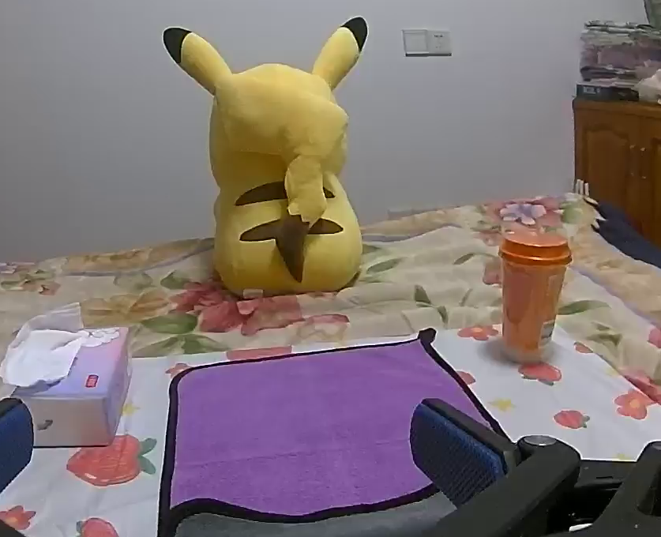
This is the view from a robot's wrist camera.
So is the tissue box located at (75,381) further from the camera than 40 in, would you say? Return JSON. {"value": false}
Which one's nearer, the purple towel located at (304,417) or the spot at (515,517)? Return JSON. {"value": "spot at (515,517)"}
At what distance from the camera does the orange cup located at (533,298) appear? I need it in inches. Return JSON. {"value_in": 24.2}
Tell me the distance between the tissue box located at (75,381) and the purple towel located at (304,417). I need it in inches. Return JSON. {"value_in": 8.5}
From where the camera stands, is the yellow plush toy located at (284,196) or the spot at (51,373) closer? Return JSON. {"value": "spot at (51,373)"}
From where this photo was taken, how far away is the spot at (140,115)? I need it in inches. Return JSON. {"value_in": 69.1}
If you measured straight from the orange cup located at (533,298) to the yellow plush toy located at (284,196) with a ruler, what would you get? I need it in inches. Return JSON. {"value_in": 16.6}
